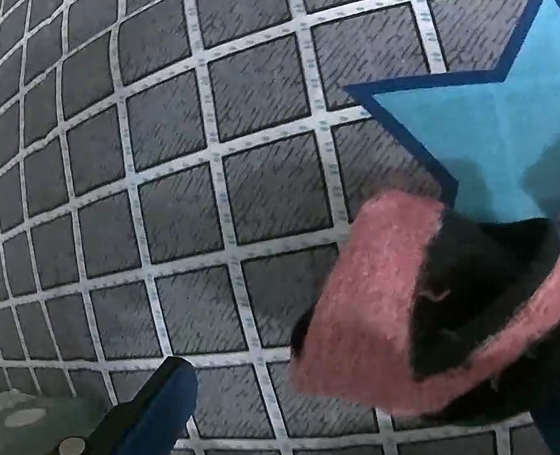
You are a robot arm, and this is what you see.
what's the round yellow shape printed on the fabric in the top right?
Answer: it's a blue star, not round or yellow
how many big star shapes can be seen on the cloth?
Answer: one
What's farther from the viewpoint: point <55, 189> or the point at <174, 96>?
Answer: point <55, 189>
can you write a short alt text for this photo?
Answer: folded fabric item on a patterned cloth
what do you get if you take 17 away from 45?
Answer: taking 17 away from 45 leaves 28.
